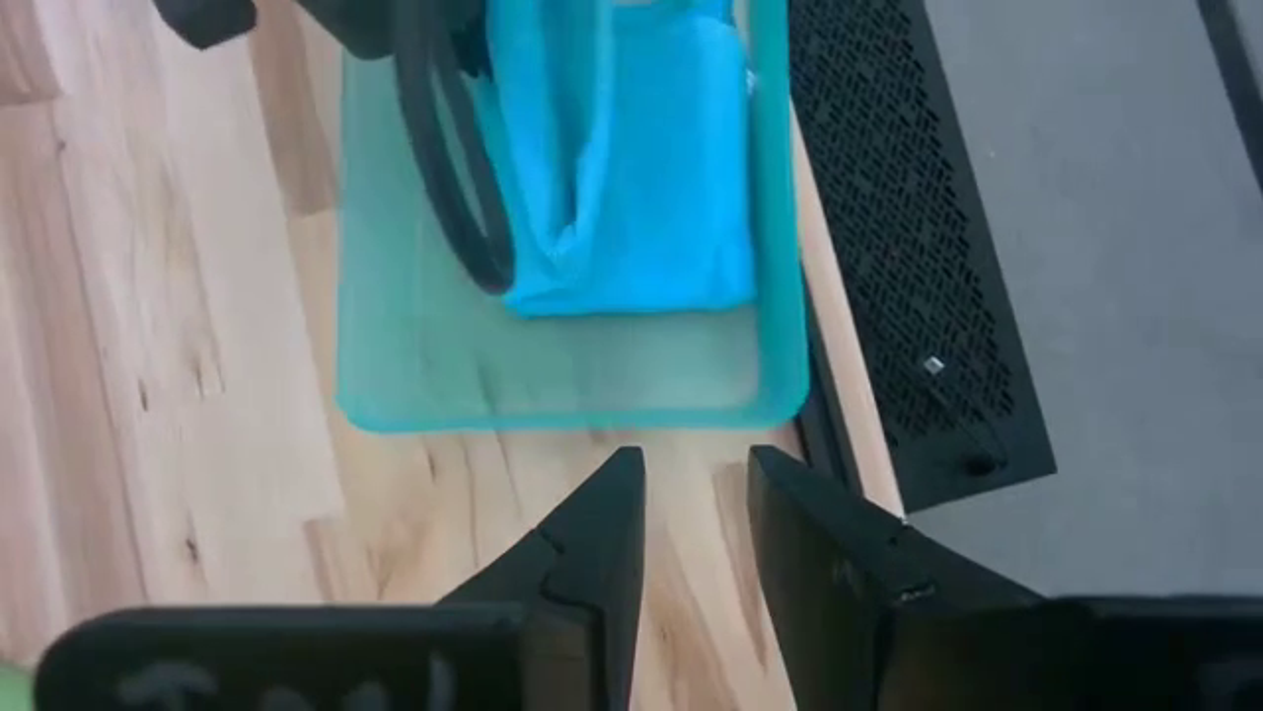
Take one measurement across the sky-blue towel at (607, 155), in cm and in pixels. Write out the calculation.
Physical span ≈ 12.3 cm
Edge pixels: (494, 159), (747, 151)
Span in the image = √((747 - 494)² + (159 - 151)²) = 253 px
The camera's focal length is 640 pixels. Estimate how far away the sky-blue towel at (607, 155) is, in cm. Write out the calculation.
Depth = focal length · physical span / span in the image = 640 · 12.3 / 253 = 31.1 cm
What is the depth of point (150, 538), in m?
0.30
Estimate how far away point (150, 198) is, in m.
0.32
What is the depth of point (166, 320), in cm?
31.1
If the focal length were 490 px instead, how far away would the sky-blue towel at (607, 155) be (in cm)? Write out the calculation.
Depth = focal length · physical span / span in the image = 490 · 12.3 / 253 = 23.8 cm
